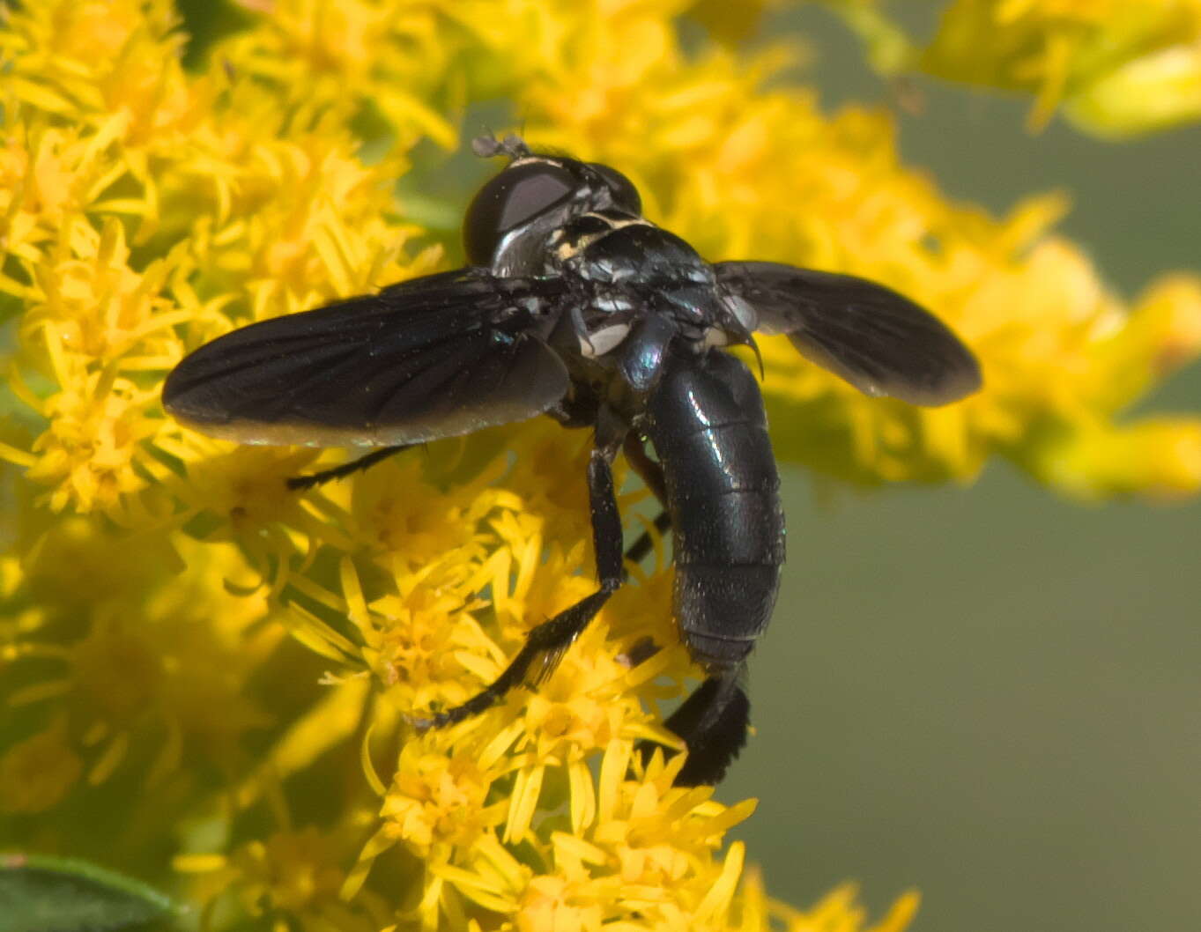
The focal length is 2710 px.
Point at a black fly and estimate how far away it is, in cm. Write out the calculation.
Pixel: (596, 370)
Edges: (205, 346), (974, 388)
Span in the image = sqrt((974 - 205)**2 + (388 - 346)**2) = 770 px
True span ~ 1.7 cm
Depth = focal length * true span / span in the image = 2710 * 1.7 / 770 = 6.0 cm
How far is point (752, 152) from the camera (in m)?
0.076
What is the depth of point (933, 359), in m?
0.066
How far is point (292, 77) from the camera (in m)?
0.068
